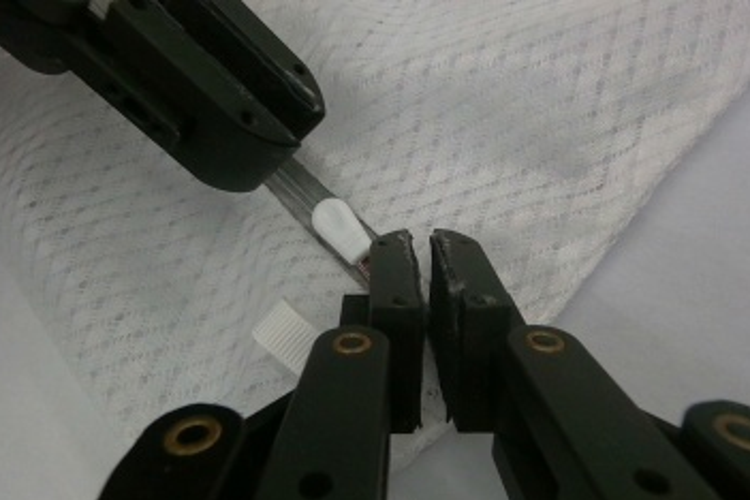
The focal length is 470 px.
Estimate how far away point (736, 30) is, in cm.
12.3
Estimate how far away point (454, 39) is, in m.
0.136
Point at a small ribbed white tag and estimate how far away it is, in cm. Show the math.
Pixel: (283, 332)
Edges: (272, 356), (305, 319)
Size in pixels = sqrt((305 - 272)^2 + (356 - 319)^2) = 50 px
Physical size ≈ 1.0 cm
Distance = focal length * physical size / size in pixels = 470 * 1.0 / 50 = 9.4 cm
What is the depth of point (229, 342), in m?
0.110
